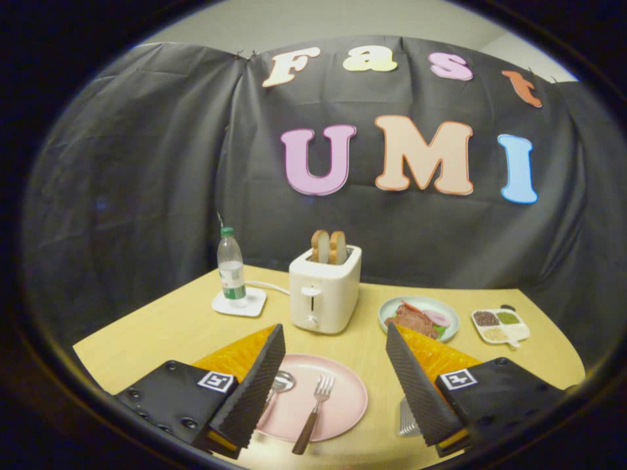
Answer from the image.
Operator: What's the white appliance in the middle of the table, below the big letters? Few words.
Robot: A toaster
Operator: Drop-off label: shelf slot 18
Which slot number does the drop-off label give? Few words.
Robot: Slot 18
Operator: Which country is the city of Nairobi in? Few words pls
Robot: Kenya
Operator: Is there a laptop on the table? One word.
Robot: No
Operator: How far does the camera sit from pixel x=344, y=180?
Robot: 71.1 cm.
Operator: the depth at the metal spoon at x=280, y=384?
Robot: 25.8 cm.
Operator: Which lies at a shorter distance from the camera: pixel x=373, y=173 or pixel x=192, y=369?
Robot: Pixel x=192, y=369.
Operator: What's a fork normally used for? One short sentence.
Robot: It's used to pick up and eat food.
